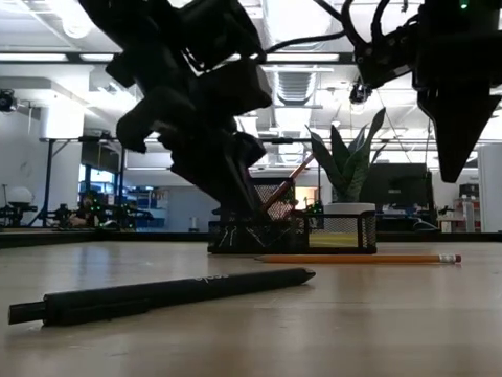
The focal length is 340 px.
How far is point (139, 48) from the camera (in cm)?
33.1
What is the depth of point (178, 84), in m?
0.242
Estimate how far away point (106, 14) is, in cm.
32.6
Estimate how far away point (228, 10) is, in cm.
32.9
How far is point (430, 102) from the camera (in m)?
0.262
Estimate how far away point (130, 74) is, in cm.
36.2
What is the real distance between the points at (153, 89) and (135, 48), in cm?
12.5
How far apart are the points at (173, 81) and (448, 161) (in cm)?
22.8
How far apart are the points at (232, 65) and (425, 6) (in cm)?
16.4
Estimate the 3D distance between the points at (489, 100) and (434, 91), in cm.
6.2
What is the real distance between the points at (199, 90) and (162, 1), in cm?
9.9
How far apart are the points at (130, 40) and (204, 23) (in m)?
0.091
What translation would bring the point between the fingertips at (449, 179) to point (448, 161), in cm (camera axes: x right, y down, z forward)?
-0.6, -1.5, -1.1
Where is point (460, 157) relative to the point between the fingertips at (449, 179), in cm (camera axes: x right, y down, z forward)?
0.2, -1.8, -1.6
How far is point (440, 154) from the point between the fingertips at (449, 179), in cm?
2.7
